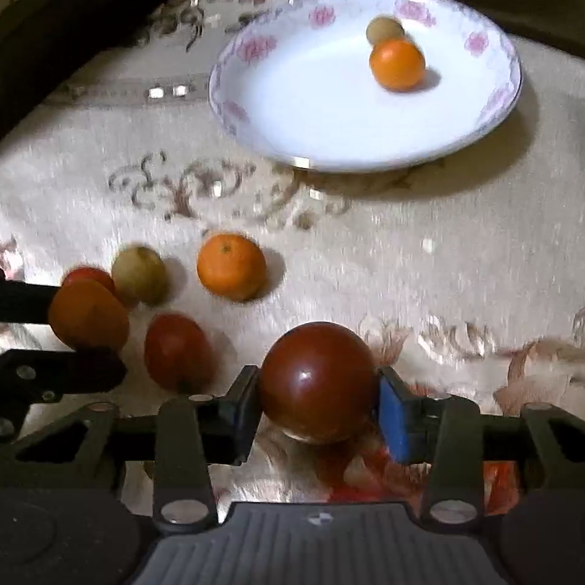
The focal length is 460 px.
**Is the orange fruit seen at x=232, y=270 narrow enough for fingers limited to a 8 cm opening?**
yep

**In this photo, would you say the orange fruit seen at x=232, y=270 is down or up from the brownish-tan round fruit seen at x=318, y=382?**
up

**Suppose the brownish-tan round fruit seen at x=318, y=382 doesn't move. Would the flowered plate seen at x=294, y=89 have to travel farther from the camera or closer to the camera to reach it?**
closer

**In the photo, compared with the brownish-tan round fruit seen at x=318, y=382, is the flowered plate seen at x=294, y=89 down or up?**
up

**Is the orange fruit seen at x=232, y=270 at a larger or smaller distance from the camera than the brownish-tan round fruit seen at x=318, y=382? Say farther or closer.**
farther

